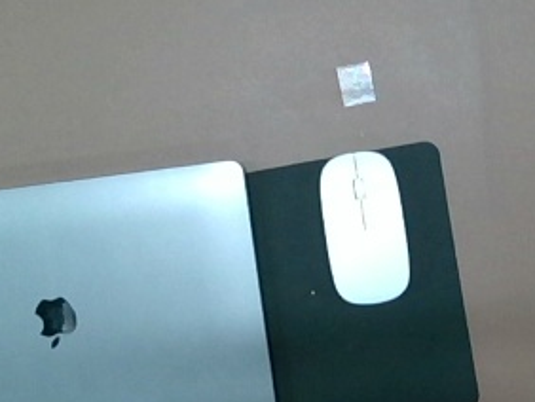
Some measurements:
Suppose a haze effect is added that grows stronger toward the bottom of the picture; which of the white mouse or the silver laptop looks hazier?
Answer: the silver laptop
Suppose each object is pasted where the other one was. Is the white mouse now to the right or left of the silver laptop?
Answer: left
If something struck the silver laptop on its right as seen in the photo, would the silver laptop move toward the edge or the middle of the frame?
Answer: the edge
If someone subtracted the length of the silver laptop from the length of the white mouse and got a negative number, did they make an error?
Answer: no
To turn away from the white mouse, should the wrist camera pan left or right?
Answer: left
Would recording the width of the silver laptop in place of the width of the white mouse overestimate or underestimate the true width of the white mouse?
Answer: overestimate
